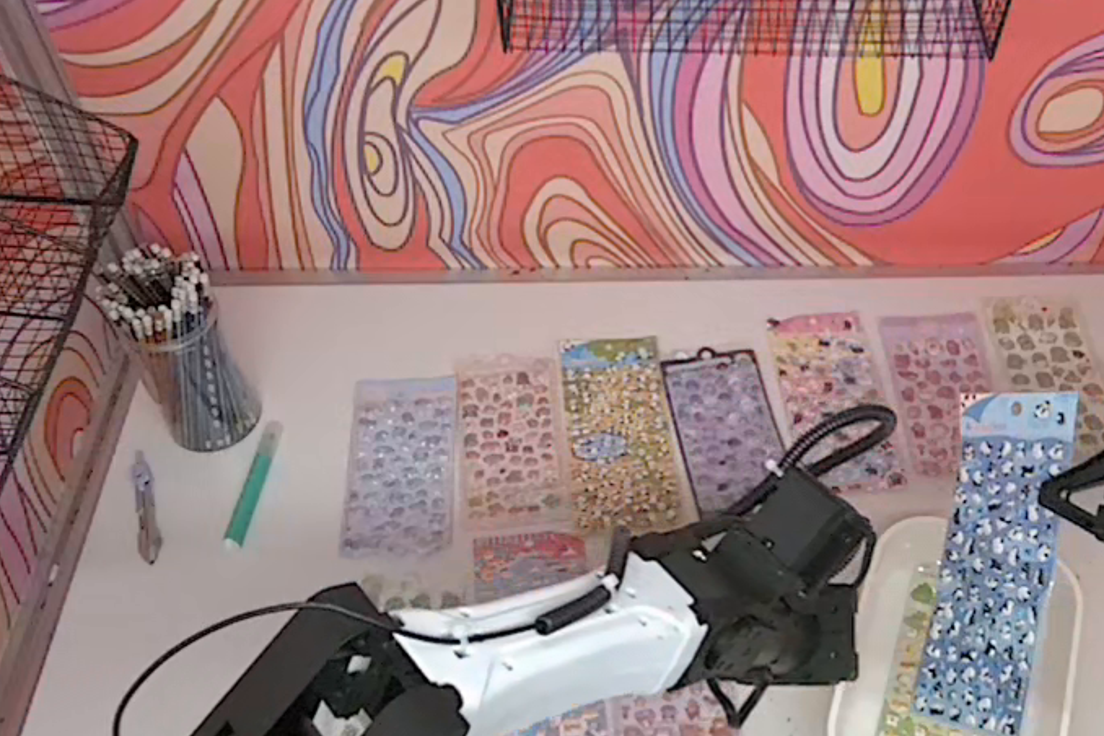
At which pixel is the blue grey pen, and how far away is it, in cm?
(142, 477), 105.4 cm
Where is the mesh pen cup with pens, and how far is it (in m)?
(162, 303), 0.961 m
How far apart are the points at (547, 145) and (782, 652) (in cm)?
58.6
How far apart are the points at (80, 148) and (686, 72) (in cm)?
51.2
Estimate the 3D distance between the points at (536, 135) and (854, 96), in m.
0.302
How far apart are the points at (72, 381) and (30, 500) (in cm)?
13.5
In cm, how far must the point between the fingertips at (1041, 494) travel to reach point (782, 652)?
19.0
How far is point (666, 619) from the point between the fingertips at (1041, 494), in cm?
27.6
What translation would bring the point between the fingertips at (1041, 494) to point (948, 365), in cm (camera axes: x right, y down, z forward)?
3.9, -8.9, 40.0
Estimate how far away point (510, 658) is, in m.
0.534
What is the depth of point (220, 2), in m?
1.029
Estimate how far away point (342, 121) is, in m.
1.128
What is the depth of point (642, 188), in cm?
119.1
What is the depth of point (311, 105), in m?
1.113
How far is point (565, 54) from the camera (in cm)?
107.6
